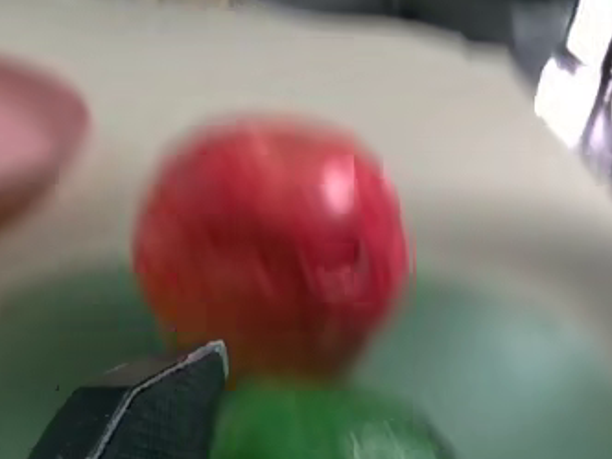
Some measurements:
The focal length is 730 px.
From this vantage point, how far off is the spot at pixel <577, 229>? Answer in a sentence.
From the look of it, the spot at pixel <577, 229> is 14.0 inches from the camera.

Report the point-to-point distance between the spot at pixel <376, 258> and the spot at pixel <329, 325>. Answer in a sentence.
From the spot at pixel <376, 258> to the spot at pixel <329, 325> it is 0.9 inches.

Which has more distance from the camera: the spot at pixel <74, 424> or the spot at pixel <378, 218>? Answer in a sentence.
Of the spot at pixel <378, 218> and the spot at pixel <74, 424>, the one with the larger depth is the spot at pixel <378, 218>.

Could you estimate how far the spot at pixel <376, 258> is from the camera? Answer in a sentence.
The distance from the camera to the spot at pixel <376, 258> is 7.7 inches.

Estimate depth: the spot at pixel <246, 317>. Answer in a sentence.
The distance between the lens and the spot at pixel <246, 317> is 7.4 inches.

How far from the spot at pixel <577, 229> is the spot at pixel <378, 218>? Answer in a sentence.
The estimated distance from the spot at pixel <577, 229> to the spot at pixel <378, 218> is 7.7 inches.

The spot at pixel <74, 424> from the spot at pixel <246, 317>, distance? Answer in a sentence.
The spot at pixel <74, 424> and the spot at pixel <246, 317> sit about 4.6 inches from each other.

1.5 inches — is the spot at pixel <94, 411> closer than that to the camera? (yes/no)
No

